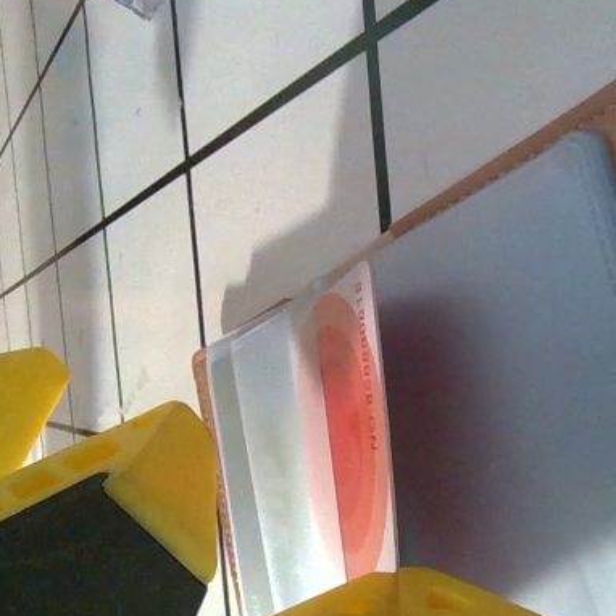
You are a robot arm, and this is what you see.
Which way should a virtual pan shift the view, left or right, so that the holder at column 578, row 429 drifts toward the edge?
left
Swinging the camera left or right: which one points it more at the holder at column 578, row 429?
right
